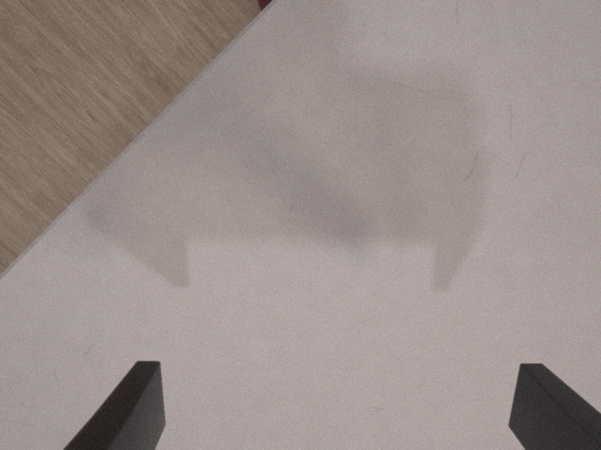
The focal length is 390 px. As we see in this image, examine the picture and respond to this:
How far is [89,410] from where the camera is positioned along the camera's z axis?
182mm

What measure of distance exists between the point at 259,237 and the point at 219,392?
0.255ft

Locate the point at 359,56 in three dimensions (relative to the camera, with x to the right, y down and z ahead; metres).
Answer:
(0.022, -0.064, 0.145)

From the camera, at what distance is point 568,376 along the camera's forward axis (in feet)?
0.591

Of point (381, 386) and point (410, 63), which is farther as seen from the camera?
point (381, 386)

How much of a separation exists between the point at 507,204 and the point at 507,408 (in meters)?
0.100

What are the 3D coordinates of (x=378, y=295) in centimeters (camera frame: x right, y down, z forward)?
(3.4, 3.1, 16.9)

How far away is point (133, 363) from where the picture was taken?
0.176 m

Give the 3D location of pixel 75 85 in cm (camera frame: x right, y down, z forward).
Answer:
(-47.7, -29.6, 81.6)

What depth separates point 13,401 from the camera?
18.0 centimetres

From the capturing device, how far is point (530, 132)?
6.02 inches

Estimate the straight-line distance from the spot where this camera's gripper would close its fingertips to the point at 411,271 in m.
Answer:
0.074

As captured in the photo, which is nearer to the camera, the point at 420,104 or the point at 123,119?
the point at 420,104

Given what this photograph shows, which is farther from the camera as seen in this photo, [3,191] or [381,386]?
[3,191]

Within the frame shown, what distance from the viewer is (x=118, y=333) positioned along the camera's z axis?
0.565 ft

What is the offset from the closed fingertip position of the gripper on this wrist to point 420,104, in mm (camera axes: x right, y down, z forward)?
(35, -95, 41)

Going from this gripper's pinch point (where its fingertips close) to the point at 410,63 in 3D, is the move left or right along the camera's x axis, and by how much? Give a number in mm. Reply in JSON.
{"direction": "right", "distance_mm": 30}

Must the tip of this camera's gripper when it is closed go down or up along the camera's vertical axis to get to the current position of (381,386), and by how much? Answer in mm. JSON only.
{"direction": "down", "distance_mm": 27}

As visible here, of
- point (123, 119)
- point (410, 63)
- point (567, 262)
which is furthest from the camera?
point (123, 119)

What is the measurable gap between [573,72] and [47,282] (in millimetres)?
229

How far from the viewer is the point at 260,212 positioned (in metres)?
0.159

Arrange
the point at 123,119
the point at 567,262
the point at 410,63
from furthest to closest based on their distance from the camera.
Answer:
the point at 123,119 > the point at 567,262 > the point at 410,63

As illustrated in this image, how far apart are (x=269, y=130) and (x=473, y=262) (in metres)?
0.103

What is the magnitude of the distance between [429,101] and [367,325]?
0.098 m

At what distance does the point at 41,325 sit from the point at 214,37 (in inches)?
30.06

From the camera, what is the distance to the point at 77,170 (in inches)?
33.84

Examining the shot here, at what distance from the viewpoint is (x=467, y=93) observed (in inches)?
5.87
